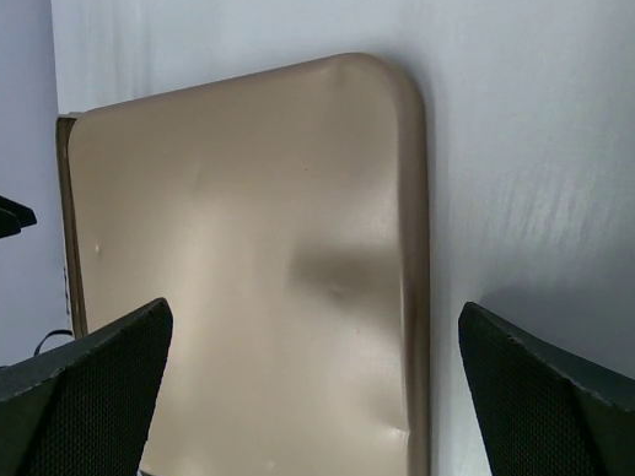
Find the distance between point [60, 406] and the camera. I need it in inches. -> 3.4in
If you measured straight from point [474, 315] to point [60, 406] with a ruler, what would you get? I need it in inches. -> 4.2in
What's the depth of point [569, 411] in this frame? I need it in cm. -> 8.4cm
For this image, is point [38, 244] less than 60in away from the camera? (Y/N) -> Y
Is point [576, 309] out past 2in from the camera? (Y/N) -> Y
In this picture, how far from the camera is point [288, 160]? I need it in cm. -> 17.5cm
